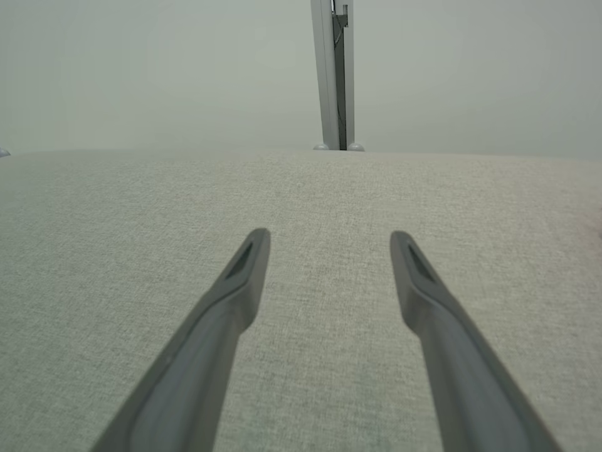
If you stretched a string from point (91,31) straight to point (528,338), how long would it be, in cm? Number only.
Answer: 89.1
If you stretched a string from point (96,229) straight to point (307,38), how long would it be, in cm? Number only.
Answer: 49.6
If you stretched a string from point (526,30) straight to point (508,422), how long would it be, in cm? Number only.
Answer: 65.4
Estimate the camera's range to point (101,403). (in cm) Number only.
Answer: 16.1
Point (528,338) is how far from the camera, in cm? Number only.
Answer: 15.3
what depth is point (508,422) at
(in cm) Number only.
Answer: 5.0
